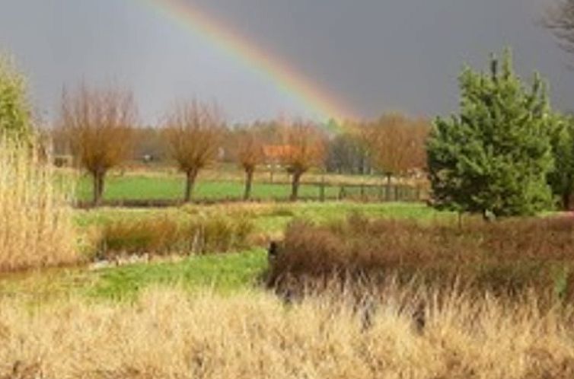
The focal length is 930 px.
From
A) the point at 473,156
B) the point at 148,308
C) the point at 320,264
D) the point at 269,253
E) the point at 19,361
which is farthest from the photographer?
the point at 473,156

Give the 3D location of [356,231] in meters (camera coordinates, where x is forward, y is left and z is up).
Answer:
(17.45, -1.31, -0.79)

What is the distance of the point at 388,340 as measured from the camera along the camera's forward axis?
8656mm

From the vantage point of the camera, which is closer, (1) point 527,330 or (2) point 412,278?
(1) point 527,330

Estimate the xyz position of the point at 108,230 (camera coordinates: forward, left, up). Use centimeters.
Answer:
(2325, 447, -104)

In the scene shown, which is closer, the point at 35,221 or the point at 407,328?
the point at 407,328

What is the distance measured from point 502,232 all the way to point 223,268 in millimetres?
5630

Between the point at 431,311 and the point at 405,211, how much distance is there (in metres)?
41.7

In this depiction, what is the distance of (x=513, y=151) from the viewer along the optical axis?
27812 millimetres

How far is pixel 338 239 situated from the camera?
1467 cm

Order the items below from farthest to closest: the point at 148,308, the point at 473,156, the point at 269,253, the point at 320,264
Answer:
1. the point at 473,156
2. the point at 269,253
3. the point at 320,264
4. the point at 148,308

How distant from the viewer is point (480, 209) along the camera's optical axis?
2758 cm

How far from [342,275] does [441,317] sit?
330cm

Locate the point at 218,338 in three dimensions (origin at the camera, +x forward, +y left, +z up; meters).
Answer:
(8.71, 0.64, -1.40)

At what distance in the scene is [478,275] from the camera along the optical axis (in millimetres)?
11016

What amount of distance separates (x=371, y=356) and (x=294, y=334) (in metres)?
1.00

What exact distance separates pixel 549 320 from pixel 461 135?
18.7 meters

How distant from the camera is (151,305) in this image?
1036cm

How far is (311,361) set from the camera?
319 inches

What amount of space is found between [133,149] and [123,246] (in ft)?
119

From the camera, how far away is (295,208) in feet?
163

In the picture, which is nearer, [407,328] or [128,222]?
[407,328]

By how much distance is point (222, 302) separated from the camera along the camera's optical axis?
10398mm
